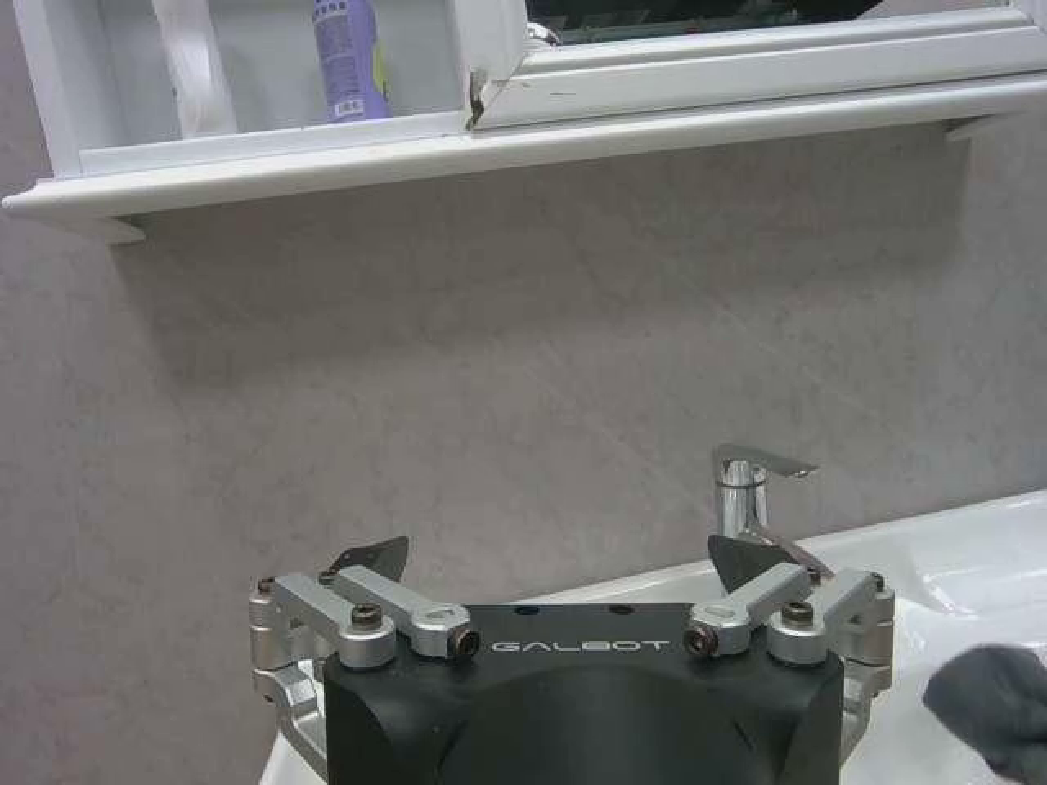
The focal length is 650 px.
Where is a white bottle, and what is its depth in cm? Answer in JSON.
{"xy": [190, 44], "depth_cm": 42.9}
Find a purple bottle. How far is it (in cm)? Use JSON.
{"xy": [347, 28], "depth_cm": 44.6}
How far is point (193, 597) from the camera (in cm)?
54.7
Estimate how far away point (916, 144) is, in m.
0.61
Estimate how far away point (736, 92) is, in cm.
45.9
